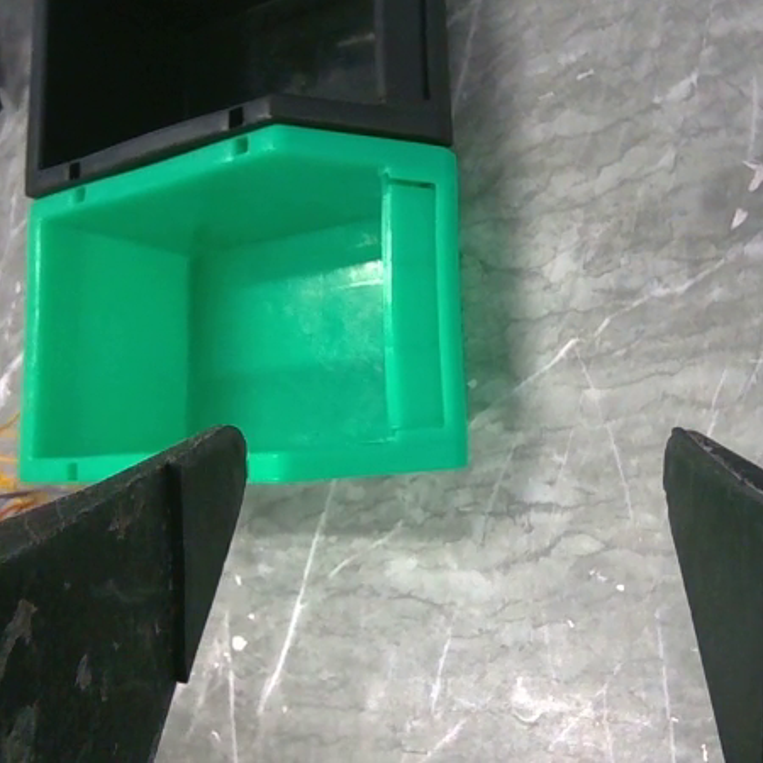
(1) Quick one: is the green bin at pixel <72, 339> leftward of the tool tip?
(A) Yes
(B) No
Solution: (A)
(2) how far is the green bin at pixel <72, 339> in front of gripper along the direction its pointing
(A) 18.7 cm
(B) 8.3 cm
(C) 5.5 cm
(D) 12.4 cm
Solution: (D)
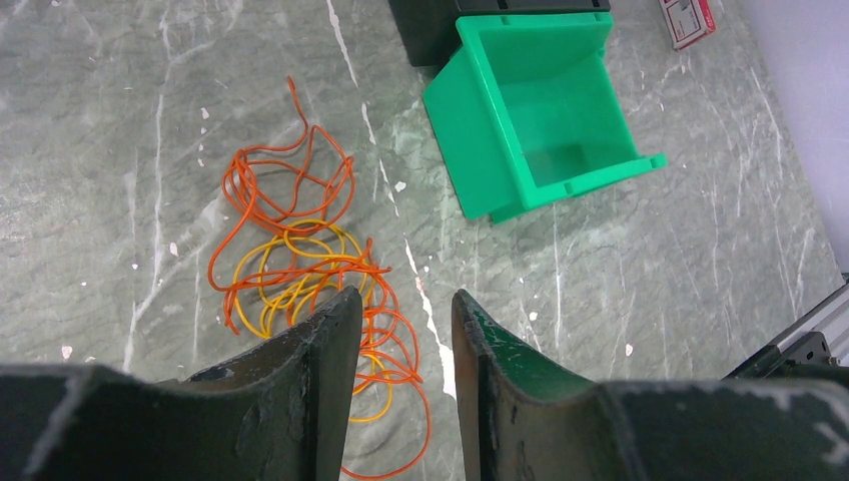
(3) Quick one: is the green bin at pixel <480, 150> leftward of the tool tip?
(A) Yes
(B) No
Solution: (B)
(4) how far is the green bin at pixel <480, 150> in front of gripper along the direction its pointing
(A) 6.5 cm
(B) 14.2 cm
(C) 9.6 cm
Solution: (B)
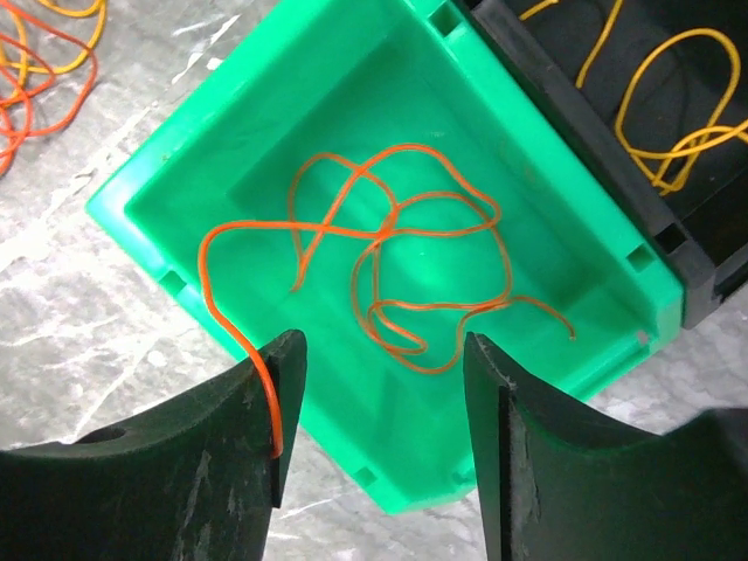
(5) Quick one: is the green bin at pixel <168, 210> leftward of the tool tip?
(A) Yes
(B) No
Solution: (A)
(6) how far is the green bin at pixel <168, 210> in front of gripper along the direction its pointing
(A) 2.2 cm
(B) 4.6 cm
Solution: (B)
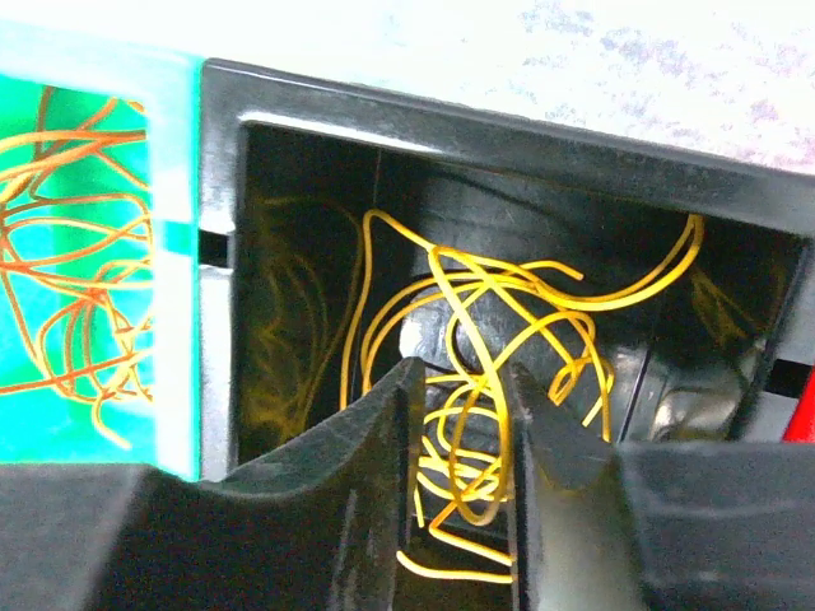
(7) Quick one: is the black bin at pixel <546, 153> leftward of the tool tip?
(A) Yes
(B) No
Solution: (B)
